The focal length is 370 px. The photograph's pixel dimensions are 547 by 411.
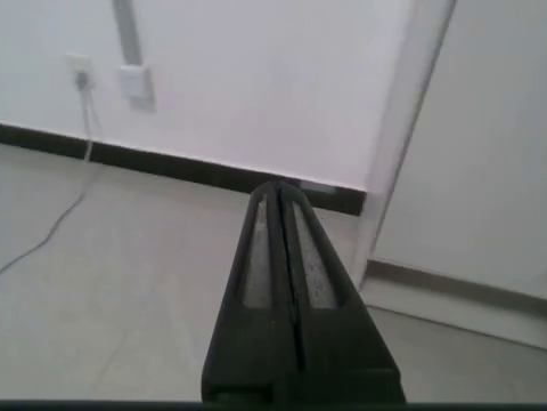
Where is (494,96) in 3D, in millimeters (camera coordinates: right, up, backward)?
(208, 103, -364)

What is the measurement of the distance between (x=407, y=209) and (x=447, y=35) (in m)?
0.198

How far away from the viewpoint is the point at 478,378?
0.531 metres

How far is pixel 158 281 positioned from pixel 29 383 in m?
0.224

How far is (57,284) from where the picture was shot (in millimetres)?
584

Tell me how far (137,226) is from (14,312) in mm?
241

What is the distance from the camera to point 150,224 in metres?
0.692

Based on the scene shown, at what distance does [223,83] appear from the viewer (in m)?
0.650

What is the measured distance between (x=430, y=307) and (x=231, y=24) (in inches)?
21.53

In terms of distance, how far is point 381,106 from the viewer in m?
0.616

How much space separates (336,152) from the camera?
68.3 centimetres

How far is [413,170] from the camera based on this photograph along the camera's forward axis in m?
0.428

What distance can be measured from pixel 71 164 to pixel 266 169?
450 millimetres

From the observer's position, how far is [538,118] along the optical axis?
0.367m

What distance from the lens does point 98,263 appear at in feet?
2.039

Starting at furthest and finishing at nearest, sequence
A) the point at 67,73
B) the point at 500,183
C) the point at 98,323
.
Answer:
the point at 67,73
the point at 98,323
the point at 500,183

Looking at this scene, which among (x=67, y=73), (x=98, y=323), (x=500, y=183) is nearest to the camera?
(x=500, y=183)

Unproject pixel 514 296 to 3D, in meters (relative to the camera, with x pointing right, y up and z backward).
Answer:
(0.375, -0.142, -0.597)

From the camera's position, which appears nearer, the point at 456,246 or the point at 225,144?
the point at 456,246

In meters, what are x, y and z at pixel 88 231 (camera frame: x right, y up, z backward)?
(-0.351, -0.048, -0.672)

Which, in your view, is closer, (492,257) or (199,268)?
(492,257)

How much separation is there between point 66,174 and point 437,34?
2.475 feet

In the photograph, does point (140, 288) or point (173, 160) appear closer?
point (140, 288)
